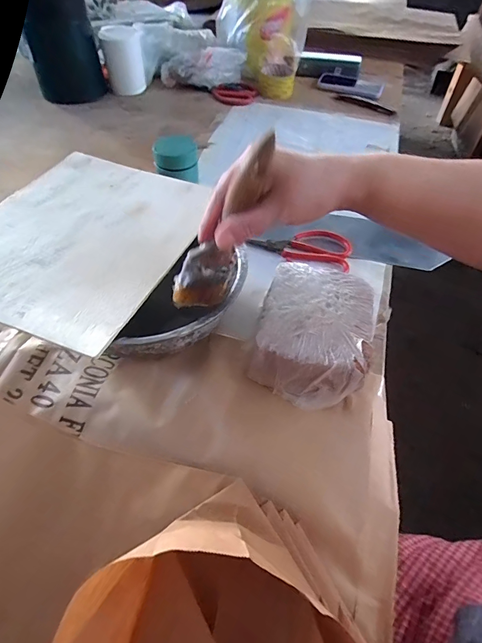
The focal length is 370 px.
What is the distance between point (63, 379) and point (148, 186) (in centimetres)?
26.4

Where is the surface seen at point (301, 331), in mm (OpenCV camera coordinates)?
(60, 10, 365)

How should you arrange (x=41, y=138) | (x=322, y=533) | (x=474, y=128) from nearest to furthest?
(x=322, y=533) < (x=41, y=138) < (x=474, y=128)

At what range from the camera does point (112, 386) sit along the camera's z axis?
0.373 metres

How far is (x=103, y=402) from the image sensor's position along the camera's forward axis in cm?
36.4

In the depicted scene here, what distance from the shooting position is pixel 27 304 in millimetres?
346

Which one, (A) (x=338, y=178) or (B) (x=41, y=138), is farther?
(B) (x=41, y=138)

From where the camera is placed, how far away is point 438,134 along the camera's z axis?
2.367m

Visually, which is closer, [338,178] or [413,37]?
[338,178]

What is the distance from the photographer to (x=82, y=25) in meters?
0.759

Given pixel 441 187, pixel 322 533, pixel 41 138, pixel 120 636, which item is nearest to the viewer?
pixel 120 636

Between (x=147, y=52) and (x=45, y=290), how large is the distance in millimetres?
781

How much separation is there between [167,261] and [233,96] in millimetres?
671

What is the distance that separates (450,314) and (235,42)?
3.490 feet

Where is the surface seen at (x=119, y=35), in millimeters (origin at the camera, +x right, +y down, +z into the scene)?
(-267, -627, 805)

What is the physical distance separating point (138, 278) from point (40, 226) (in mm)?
151

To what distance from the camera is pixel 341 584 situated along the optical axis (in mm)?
284

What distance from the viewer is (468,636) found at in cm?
27.7

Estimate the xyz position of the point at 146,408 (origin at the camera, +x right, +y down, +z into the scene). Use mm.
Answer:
(-92, 84, 356)

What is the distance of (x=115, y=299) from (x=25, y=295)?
8.6cm

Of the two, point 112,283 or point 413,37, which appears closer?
point 112,283

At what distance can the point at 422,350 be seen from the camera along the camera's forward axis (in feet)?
4.167

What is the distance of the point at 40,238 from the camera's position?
410mm
